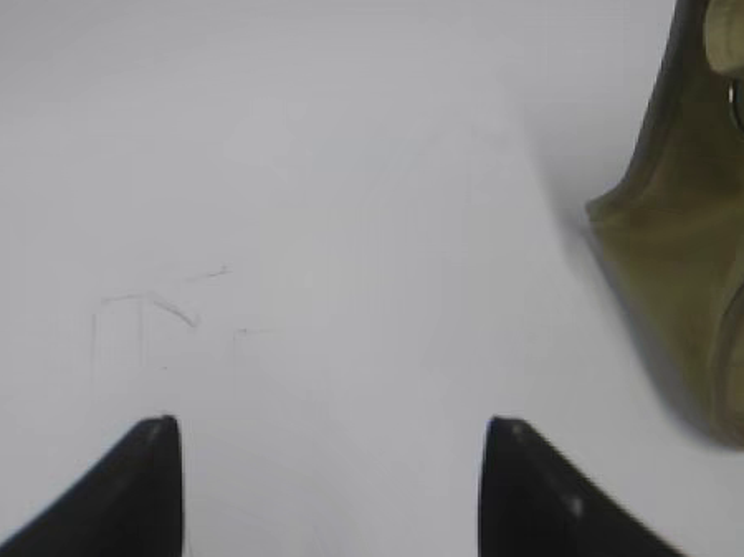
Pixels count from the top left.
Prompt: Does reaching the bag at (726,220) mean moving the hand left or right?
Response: right

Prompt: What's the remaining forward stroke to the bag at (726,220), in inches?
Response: 7.4

